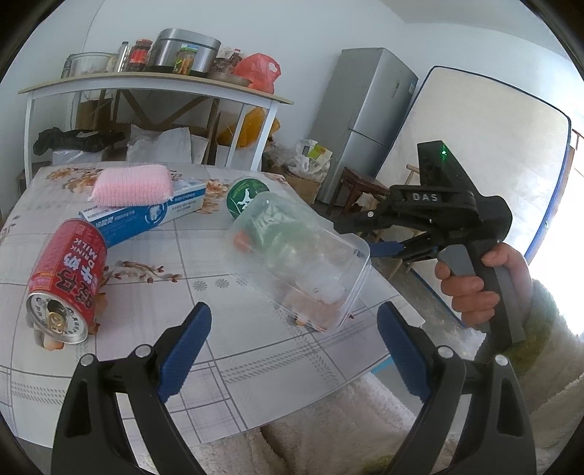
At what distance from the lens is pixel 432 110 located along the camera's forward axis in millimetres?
1421

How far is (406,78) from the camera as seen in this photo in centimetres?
148.6

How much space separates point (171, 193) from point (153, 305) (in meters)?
0.126

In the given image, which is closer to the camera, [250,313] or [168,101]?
[250,313]

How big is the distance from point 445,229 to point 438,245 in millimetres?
14

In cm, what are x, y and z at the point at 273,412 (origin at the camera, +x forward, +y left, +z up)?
(13.2, 1.3, -12.5)

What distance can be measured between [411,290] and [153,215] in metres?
1.579

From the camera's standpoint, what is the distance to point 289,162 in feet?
5.327

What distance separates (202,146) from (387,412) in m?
1.469

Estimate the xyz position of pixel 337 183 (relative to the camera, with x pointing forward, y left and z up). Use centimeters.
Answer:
(191.5, -41.5, 53.9)

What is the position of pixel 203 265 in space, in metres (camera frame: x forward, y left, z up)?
(0.241, 0.100, -0.024)

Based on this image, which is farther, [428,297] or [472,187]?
[428,297]

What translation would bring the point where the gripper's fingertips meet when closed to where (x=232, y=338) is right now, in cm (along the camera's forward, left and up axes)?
(4.8, 5.1, -4.7)

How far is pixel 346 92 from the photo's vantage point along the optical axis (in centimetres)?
167.9

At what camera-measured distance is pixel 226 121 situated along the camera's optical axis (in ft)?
5.420

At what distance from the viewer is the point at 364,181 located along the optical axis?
59.81 inches

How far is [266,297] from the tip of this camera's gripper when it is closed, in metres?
0.109

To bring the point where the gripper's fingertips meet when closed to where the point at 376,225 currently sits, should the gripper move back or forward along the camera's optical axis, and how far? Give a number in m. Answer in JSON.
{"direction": "forward", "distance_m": 0.036}

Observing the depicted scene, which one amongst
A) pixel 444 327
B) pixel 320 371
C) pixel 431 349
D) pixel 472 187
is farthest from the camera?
pixel 444 327

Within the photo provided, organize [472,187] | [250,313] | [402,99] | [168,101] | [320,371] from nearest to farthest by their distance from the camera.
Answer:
[472,187], [320,371], [250,313], [168,101], [402,99]

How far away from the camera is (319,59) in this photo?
166.3 centimetres

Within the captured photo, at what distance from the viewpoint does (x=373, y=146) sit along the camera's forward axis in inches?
72.92

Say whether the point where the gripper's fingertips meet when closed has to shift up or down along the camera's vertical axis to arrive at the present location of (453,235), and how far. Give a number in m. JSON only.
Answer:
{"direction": "up", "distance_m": 0.042}

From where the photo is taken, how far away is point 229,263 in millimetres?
260

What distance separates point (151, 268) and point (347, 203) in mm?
1573

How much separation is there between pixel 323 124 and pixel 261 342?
2217 millimetres

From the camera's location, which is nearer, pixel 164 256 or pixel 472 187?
pixel 472 187
